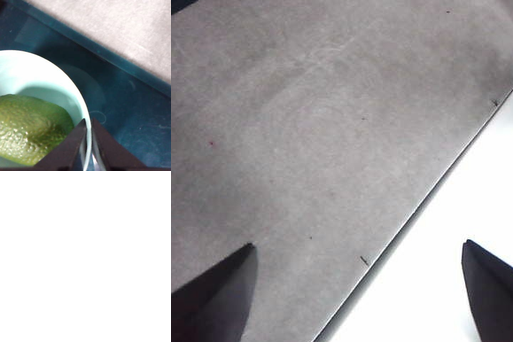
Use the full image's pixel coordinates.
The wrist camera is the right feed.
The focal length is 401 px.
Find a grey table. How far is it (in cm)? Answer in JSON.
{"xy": [319, 112], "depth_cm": 32.3}
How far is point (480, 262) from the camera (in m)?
0.10
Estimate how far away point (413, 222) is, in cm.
33.3
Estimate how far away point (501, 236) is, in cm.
36.8
